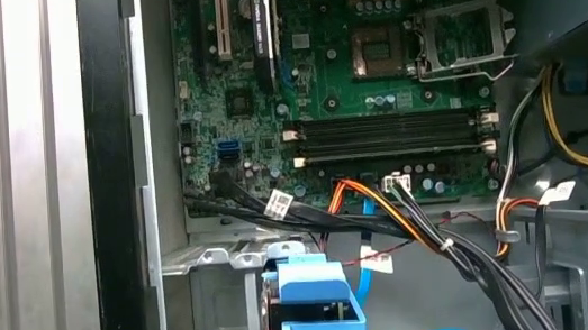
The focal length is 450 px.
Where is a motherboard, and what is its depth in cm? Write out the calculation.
Location: (342, 39)
Endpoints: (175, 59), (510, 59)
Size in pixels = 510 - 175 = 335 px
Real size ≈ 25.2 cm
Depth = focal length * real size / size in pixels = 450 * 25.2 / 335 = 33.9 cm
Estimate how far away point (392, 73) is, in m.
0.345
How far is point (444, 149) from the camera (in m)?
0.318
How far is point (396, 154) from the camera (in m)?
0.323
